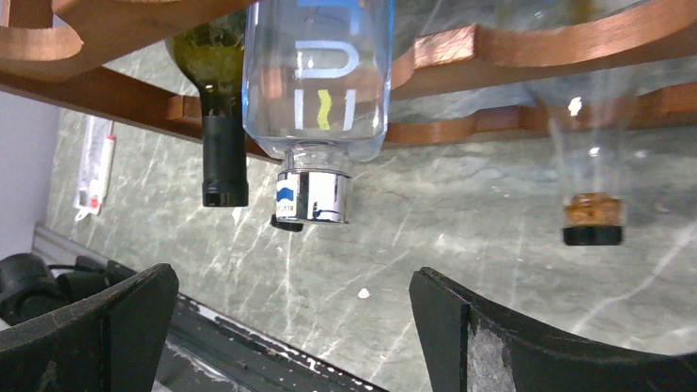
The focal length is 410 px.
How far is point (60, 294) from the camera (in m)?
0.506
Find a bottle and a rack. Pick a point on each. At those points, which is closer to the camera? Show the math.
Bottle: pixel (319, 41), depth: about 16.0 cm
Rack: pixel (37, 60), depth: about 19.2 cm
Compare the depths: 16.0 < 19.2
Answer: bottle
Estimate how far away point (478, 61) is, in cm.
16.8
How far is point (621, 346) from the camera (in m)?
0.250
